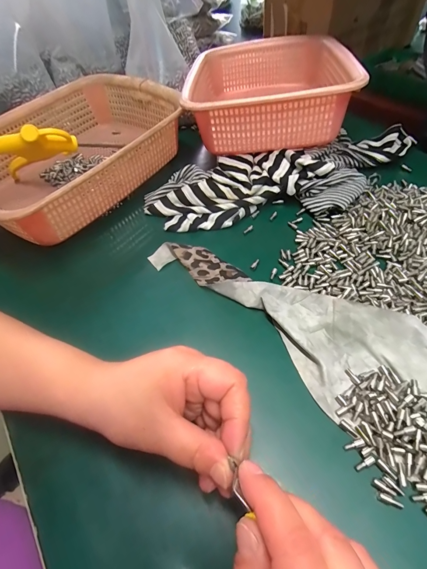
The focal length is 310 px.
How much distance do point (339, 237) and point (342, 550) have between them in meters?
0.271

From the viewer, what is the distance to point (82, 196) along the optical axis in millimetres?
337

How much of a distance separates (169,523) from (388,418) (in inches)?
6.53

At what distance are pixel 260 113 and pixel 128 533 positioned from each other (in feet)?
1.318

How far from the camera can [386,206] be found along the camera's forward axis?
0.344m

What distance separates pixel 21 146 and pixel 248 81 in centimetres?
40.5

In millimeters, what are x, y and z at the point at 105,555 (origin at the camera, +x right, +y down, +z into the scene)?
(-67, 169, 191)

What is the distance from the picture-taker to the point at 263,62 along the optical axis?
1.753ft

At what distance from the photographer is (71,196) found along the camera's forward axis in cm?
32.6

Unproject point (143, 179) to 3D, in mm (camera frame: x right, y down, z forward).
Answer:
(-93, -140, 407)

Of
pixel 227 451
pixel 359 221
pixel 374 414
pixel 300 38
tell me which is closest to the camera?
pixel 227 451

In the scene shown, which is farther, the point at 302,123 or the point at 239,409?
the point at 302,123

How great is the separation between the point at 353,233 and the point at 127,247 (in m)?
0.257

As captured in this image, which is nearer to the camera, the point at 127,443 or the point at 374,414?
the point at 127,443

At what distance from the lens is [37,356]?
0.709 feet

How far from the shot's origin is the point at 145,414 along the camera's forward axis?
179 mm

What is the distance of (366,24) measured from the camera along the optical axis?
550 millimetres

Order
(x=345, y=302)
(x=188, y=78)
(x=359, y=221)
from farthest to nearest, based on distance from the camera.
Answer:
(x=188, y=78), (x=359, y=221), (x=345, y=302)

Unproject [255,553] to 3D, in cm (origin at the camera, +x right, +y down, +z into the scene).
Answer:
(1.9, 11.9, 13.6)

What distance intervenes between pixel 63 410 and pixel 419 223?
1.215ft

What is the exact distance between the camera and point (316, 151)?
0.393 meters

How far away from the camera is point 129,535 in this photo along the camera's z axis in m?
0.196

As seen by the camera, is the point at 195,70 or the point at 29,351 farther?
the point at 195,70
